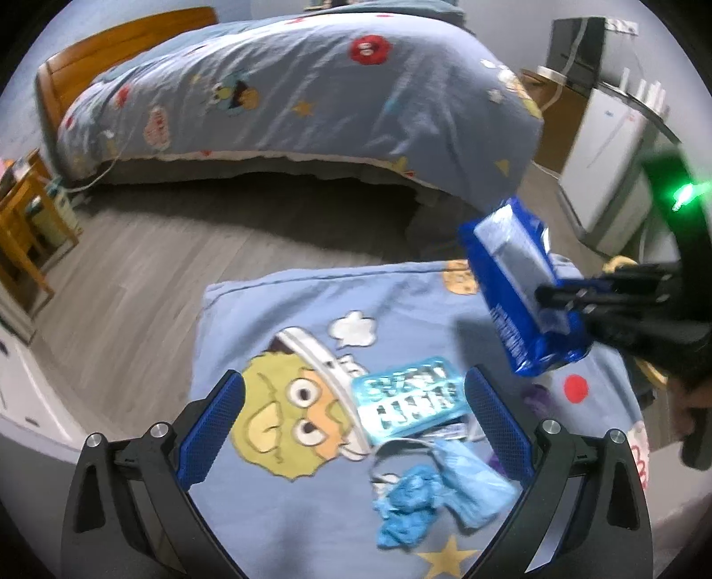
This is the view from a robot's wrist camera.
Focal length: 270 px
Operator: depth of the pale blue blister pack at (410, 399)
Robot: 22.1 centimeters.
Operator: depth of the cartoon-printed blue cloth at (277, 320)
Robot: 27.3 centimeters.
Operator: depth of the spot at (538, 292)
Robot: 17.6 centimeters.
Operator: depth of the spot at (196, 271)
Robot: 60.6 centimeters.
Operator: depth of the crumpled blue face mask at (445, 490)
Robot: 16.5 centimeters.
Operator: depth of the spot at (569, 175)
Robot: 82.1 centimeters.
